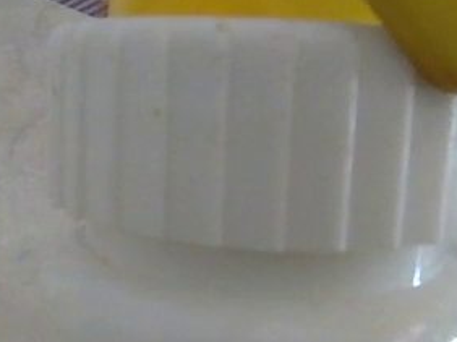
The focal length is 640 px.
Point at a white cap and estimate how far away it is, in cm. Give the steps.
Position in the image: (229, 133)
Edge pixels: (271, 250), (277, 20)
Size in the image = √((277 - 271)² + (250 - 20)²) = 230 px
Physical size ≈ 1.5 cm
Distance from the camera = focal length × physical size / size in the image = 640 × 1.5 / 230 = 4.2 cm
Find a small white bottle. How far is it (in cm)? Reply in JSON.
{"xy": [264, 324], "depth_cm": 4.4}
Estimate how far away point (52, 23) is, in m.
0.610
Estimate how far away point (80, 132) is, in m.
0.047
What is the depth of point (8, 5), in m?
0.614
